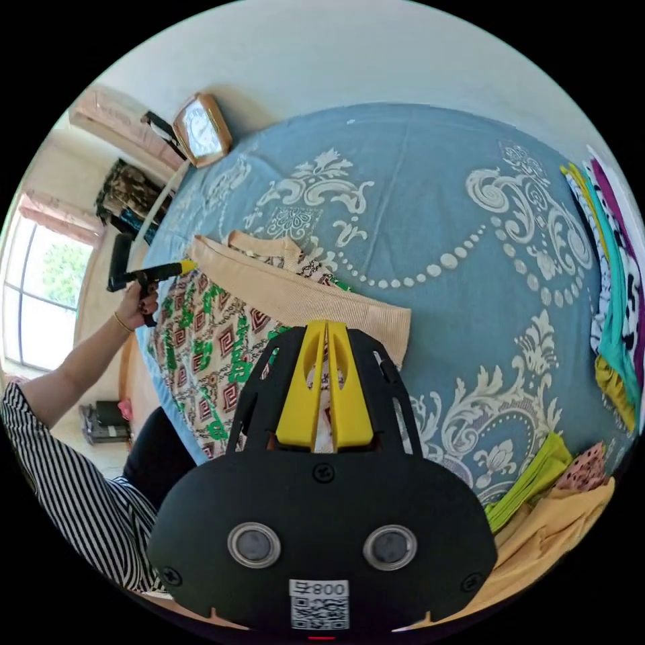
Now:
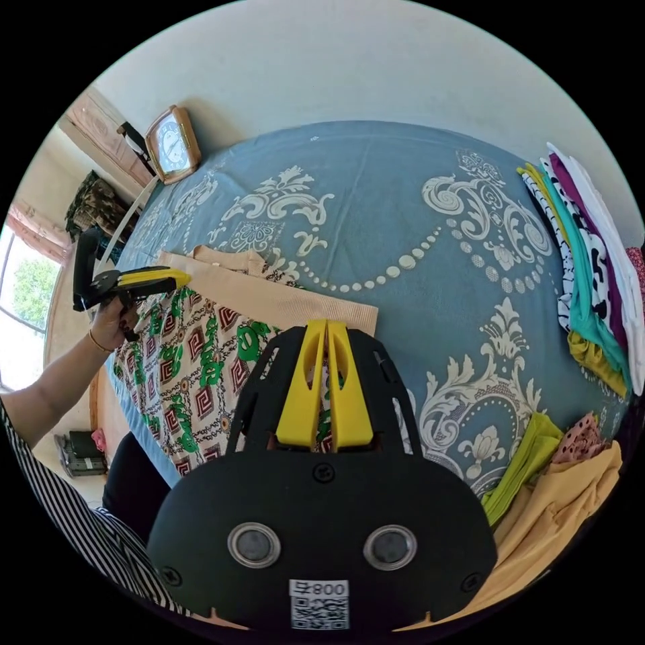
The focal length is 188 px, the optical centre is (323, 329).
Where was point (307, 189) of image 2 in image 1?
[345, 175]
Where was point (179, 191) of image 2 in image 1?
[212, 175]
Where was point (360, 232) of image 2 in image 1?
[401, 225]
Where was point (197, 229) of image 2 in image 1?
[232, 213]
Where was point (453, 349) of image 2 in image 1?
[486, 358]
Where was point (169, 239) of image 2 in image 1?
[204, 223]
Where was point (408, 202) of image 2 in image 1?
[451, 195]
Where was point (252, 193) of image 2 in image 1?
[288, 177]
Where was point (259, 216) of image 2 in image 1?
[296, 202]
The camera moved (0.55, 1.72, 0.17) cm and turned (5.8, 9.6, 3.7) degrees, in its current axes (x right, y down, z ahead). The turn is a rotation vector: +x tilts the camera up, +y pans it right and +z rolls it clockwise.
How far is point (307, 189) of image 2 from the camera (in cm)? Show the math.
Match in image 1: (345, 175)
Lens distortion: too large to triangulate
Estimated depth: about 33.2 cm
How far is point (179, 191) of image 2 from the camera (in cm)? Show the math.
Match in image 1: (212, 175)
Lens distortion: too large to triangulate
Estimated depth: about 58.0 cm
